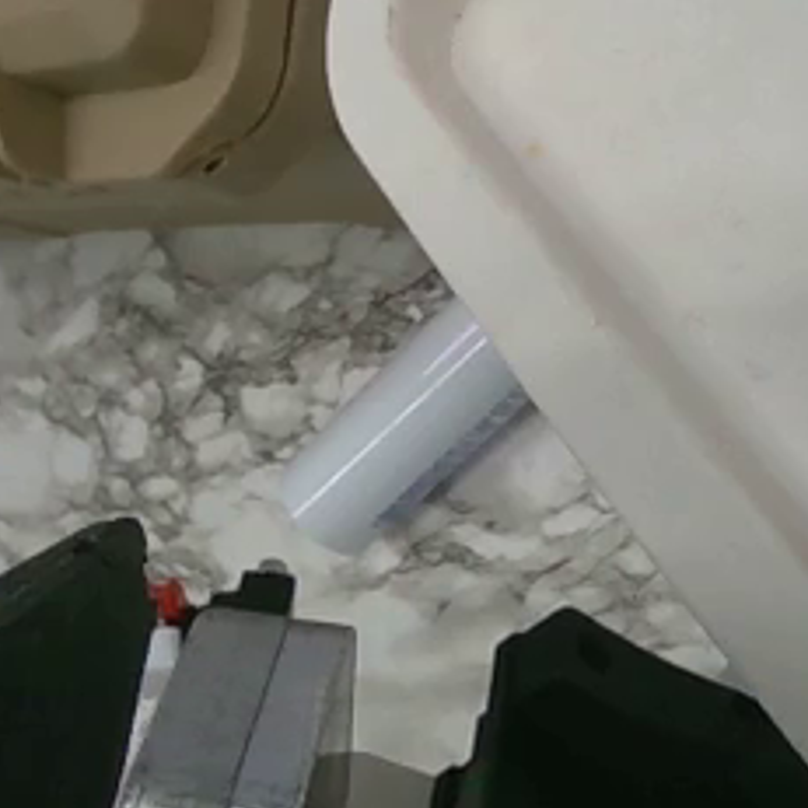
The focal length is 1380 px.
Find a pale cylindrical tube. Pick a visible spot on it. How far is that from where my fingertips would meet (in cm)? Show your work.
Where the fingertips would meet: at (534, 550), depth ≈ 14.9 cm
Pale cylindrical tube: at (424, 414), depth ≈ 46.8 cm
Ahead = object depth - fingertip depth = 46.8 - 14.9 = 31.9 cm
Right of the fingertips ≈ -5.0 cm
Down from the fingertips ≈ -0.4 cm
Straight-line distance = √(ahead² + right² + down²) = √(31.9² + (-5.0)² + (-0.4)²) = 32.3 cm
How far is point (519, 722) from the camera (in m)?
0.24
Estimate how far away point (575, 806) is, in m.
0.23
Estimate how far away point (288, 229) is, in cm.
57.7
